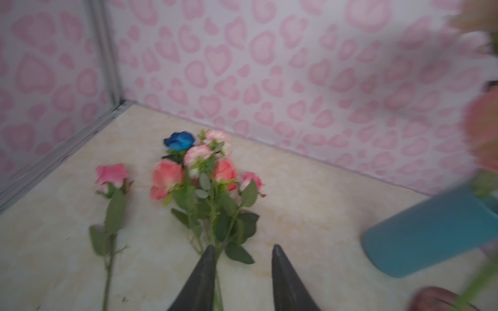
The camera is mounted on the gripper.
- Which one's nearer, the stem at (113, 237) or the blue vase at (398, 252)? Reply in plain English.
- In this photo, of the stem at (113, 237) and the blue vase at (398, 252), the one closer to the camera is the stem.
- I need the length of the deep blue bloom at (180, 140). Report lengths in metres. Reply in plain English.
- The longest side of the deep blue bloom at (180, 140) is approximately 0.065 m.
- What is the depth value of the pink rose at (168, 172), in metres? Reply in plain English.
- The depth of the pink rose at (168, 172) is 0.347 m.
- What's the pink rose at (168, 172)'s width, in metres? Reply in plain English.
- The real width of the pink rose at (168, 172) is roughly 0.056 m.
